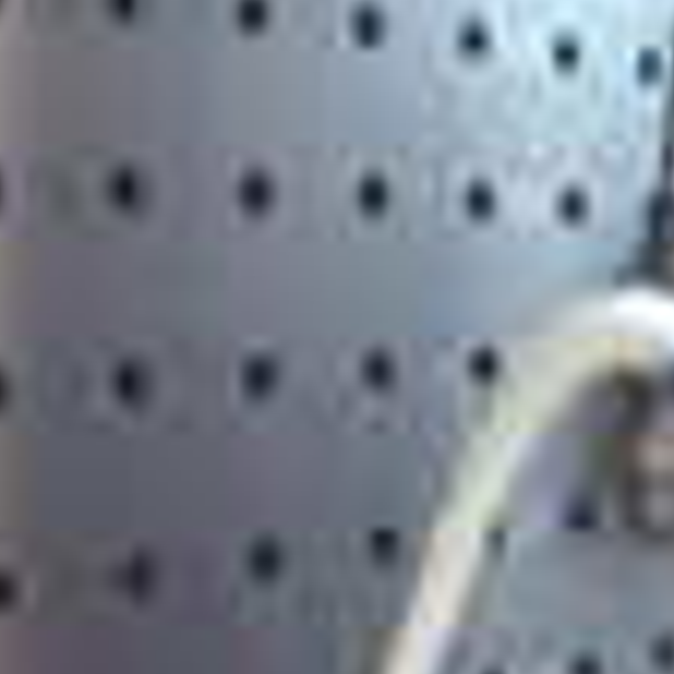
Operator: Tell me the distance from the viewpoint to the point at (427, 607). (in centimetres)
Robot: 16.1 centimetres
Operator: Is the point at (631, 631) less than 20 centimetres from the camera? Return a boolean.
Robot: False
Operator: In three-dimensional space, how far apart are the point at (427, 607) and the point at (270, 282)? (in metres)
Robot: 0.076 metres
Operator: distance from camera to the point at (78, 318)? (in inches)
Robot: 8.1 inches
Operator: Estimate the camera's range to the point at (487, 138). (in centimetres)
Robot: 25.1 centimetres
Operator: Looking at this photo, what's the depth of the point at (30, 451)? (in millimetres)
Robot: 201 millimetres
